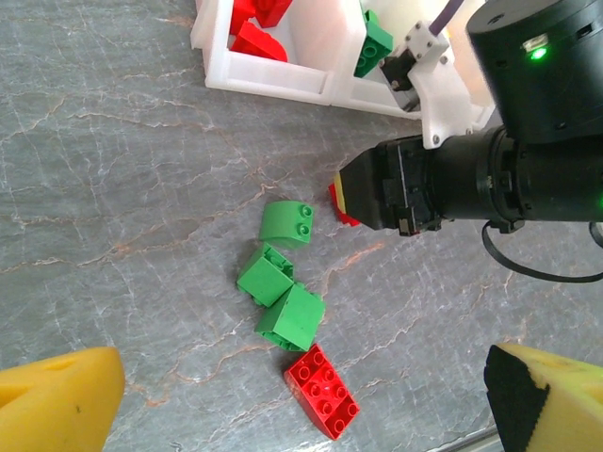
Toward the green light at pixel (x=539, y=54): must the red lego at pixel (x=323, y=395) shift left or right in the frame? Right.
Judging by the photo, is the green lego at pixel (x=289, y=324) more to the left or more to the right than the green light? Left.
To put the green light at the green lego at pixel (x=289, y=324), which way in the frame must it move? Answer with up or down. Down.
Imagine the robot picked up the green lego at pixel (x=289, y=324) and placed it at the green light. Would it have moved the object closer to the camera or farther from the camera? Closer.
